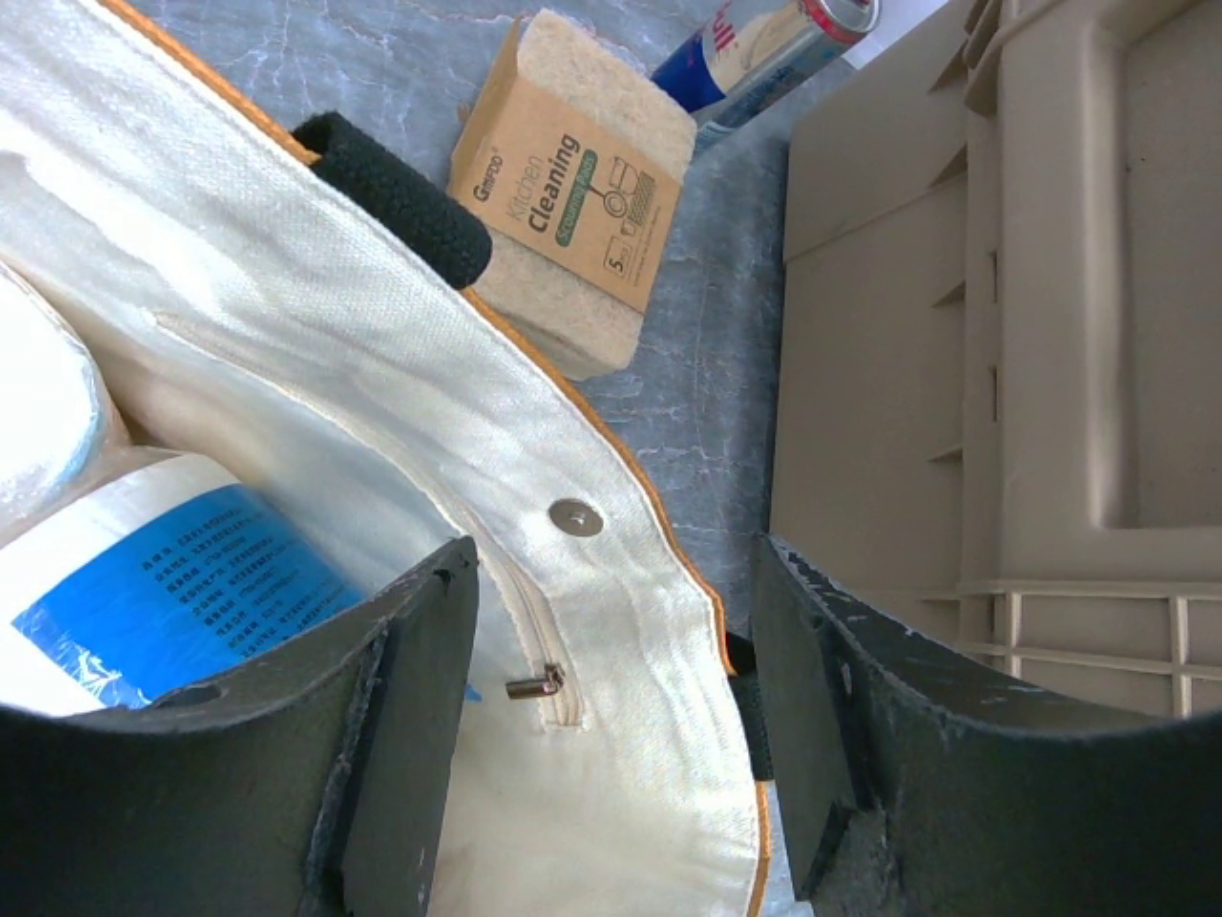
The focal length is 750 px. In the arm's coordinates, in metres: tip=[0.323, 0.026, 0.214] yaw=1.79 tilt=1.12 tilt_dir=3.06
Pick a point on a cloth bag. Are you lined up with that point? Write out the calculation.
Cloth bag: pixel (260, 325)
Going straight down, the gripper lands at: (368, 578)
Offset right in the picture ≈ -0.065 m
Offset up in the picture ≈ 0.044 m
Picture right, in the arm's axes = (cos(yaw), sin(yaw)) = (cos(1.79), sin(1.79)) = (-0.217, 0.976)
Picture up, in the arm's axes = (-sin(yaw), cos(yaw)) = (-0.976, -0.217)
Move = offset right · picture right + offset up · picture up = -0.065 · (-0.217, 0.976) + 0.044 · (-0.976, -0.217) = (-0.029, -0.073) m
Target = tip + move = (0.323, 0.026) + (-0.029, -0.073) = (0.294, -0.047) m
Length of the move = √((-0.029)² + (-0.073)²) = 0.079 m
Lined up (within 0.02 m)? 0.079 ≥ 0.02, so no
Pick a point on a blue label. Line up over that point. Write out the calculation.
Blue label: pixel (214, 583)
Going straight down, the gripper lands at: (368, 578)
Offset right in the picture ≈ -0.066 m
Offset up in the picture ≈ -0.004 m
Picture right, in the arm's axes = (cos(yaw), sin(yaw)) = (cos(1.79), sin(1.79)) = (-0.217, 0.976)
Picture up, in the arm's axes = (-sin(yaw), cos(yaw)) = (-0.976, -0.217)
Move = offset right · picture right + offset up · picture up = -0.066 · (-0.217, 0.976) + (-0.004) · (-0.976, -0.217) = (0.018, -0.064) m
Target = tip + move = (0.323, 0.026) + (0.018, -0.064) = (0.341, -0.038) m
Length of the move = √(0.018² + (-0.064)²) = 0.066 m
Lined up before the move (within 0.02 m)? 0.066 ≥ 0.02, so no
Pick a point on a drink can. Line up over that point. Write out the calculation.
Drink can: pixel (757, 48)
Going straight down, the gripper lands at: (368, 578)
Offset right in the picture ≈ 0.146 m
Offset up in the picture ≈ 0.250 m
Picture right, in the arm's axes = (cos(yaw), sin(yaw)) = (cos(1.79), sin(1.79)) = (-0.217, 0.976)
Picture up, in the arm's axes = (-sin(yaw), cos(yaw)) = (-0.976, -0.217)
Move = offset right · picture right + offset up · picture up = 0.146 · (-0.217, 0.976) + 0.250 · (-0.976, -0.217) = (-0.276, 0.088) m
Target = tip + move = (0.323, 0.026) + (-0.276, 0.088) = (0.047, 0.114) m
Length of the move = √((-0.276)² + 0.088²) = 0.290 m
Lined up before the move (within 0.02 m)? 0.290 ≥ 0.02, so no
